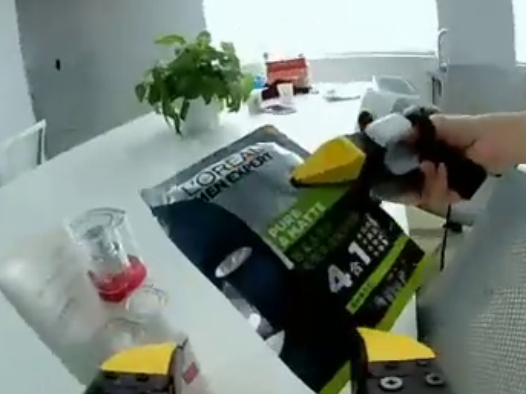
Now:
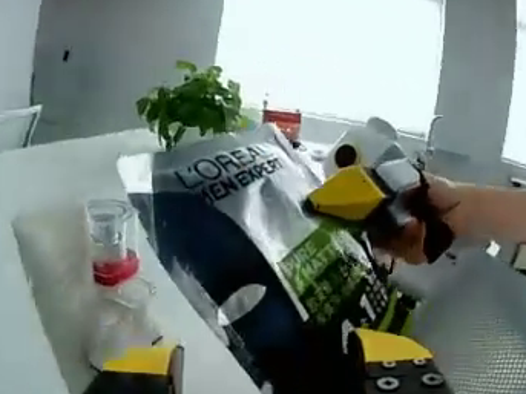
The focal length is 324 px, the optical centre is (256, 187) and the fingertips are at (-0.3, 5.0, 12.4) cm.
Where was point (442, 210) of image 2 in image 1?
[462, 148]
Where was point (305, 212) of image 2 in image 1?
[295, 187]
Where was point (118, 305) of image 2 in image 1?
[128, 323]
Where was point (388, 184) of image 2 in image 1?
[376, 142]
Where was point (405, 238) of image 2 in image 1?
[427, 182]
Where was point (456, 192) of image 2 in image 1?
[474, 126]
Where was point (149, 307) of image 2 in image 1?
[163, 317]
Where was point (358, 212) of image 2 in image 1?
[347, 174]
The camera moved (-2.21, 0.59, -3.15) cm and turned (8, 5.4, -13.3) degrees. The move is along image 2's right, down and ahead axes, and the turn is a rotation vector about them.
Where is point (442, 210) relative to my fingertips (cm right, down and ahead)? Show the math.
In image 1: (462, 148)
Lens distortion: too large to triangulate
Depth ≈ 24.1 cm
Right of the camera ≈ 15.7 cm
Down from the camera ≈ 2.0 cm
From the fingertips = (right, down, depth) - fingertips = (15.7, 2.0, 24.1) - (-0.3, 5.0, 12.4) = (16.0, -3.0, 11.7) cm
Between the fingers? no
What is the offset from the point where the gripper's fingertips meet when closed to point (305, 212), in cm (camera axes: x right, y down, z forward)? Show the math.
In image 1: (295, 187)
Lens distortion: small
Corrected for the turn = (295, 187) rotated by (-8, -5.4, 13.3) degrees = (258, 238)
Disparity in x = 258 - 305 = -47 px
Pixels from centre = 258 - 256 = 2 px
Depth = (focal length · move right - pixels from centre · move ahead) / disparity = (324 · (-2.21) - 2 · (-3.15)) / (-47) = (-716.04 - (-6.3)) / (-47) = -709.74 / (-47) = 15.1 cm
Right of the camera = (x - centre x) · depth / focal length = (305 - 256) · 15.1 / 324 = 2.3 cm
Down from the camera = (y - centre y) · depth / focal length = (212 - 187) · 15.1 / 324 = 1.2 cm
From the fingertips = (right, down, depth) - fingertips = (2.3, 1.2, 15.1) - (-0.3, 5.0, 12.4) = (2.6, -3.8, 2.7) cm
Between the fingers? no
